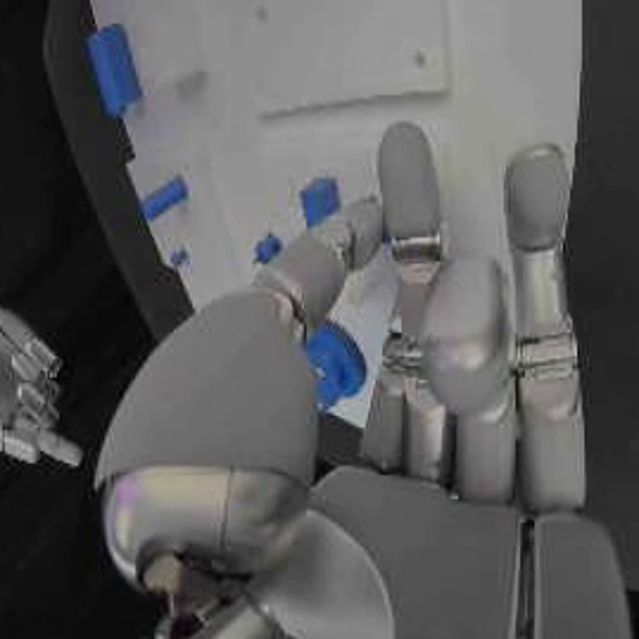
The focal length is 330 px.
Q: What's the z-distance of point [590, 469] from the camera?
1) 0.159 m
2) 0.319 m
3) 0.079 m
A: 1) 0.159 m
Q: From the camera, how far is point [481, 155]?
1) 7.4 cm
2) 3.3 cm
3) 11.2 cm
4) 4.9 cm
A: 3) 11.2 cm
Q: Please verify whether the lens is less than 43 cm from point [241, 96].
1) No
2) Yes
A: 2) Yes
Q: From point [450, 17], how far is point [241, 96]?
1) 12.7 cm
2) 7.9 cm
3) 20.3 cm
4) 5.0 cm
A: 1) 12.7 cm
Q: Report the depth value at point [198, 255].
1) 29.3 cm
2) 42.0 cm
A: 1) 29.3 cm
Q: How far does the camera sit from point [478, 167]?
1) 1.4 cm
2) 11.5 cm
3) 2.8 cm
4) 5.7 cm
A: 2) 11.5 cm
